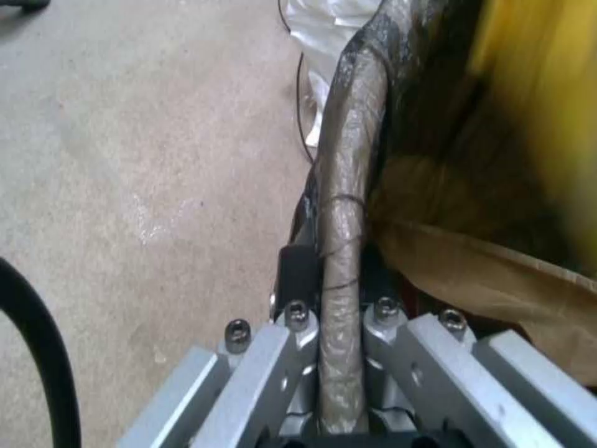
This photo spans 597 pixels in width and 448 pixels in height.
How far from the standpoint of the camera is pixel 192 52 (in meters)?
0.882

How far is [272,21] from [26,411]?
2.984ft

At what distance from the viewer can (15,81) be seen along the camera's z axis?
82.3cm

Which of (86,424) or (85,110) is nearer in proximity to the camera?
(86,424)

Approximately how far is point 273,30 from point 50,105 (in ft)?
2.039

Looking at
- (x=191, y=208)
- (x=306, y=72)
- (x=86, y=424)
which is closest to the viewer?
(x=86, y=424)

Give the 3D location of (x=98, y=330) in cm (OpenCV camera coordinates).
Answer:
(-32.9, 13.2, 50.0)

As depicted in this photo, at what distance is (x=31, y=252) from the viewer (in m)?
0.572

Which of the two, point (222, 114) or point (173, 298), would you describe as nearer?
point (173, 298)

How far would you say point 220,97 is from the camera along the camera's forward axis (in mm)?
783

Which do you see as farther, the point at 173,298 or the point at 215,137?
the point at 215,137

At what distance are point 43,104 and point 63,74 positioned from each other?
0.331 ft

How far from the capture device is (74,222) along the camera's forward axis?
604 millimetres

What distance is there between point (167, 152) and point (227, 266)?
0.285 m

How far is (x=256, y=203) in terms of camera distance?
61.8cm

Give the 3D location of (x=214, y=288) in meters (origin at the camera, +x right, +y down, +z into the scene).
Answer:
(-0.146, 0.083, 0.534)

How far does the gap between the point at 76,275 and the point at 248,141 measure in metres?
0.392

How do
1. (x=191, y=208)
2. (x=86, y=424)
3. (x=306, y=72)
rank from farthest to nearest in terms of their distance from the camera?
(x=306, y=72), (x=191, y=208), (x=86, y=424)

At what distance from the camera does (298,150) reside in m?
0.684

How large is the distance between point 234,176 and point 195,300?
0.736ft

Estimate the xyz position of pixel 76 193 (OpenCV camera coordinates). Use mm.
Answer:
(-469, -50, 640)

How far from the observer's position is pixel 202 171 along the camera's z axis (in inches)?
26.21

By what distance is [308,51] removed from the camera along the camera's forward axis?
0.655 m
